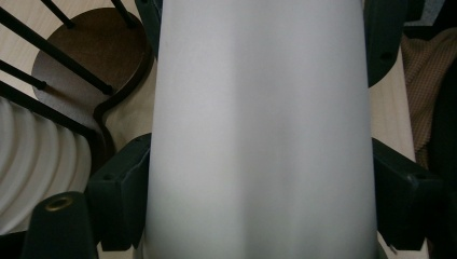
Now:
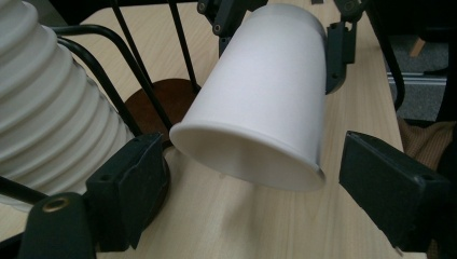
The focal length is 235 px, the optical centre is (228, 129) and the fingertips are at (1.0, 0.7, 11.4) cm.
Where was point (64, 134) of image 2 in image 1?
out of view
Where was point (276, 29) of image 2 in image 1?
out of view
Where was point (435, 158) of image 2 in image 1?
[436, 80]
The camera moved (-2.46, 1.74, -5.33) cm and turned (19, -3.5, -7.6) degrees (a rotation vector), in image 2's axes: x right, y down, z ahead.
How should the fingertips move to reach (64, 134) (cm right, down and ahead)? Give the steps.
Match in image 1: out of view, so can't triangulate
Depth ≈ 12.4 cm
Right of the camera ≈ -8.8 cm
Down from the camera ≈ 0.2 cm
Offset = (right, down, depth) - fingertips = (-8.8, 0.2, 12.4) - (1.0, 0.7, 11.4) = (-9.8, -0.5, 1.0) cm
Between the fingers? no
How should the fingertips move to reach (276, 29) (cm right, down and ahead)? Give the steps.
Match in image 1: out of view, so can't triangulate
Depth ≈ 12.5 cm
Right of the camera = (x - centre x) × depth / focal length = (276 - 228) × 12.5 / 235 = 2.6 cm
Down from the camera = (y - centre y) × depth / focal length = (29 - 129) × 12.5 / 235 = -5.3 cm
Offset = (right, down, depth) - fingertips = (2.6, -5.3, 12.5) - (1.0, 0.7, 11.4) = (1.6, -6.0, 1.1) cm
Between the fingers? no
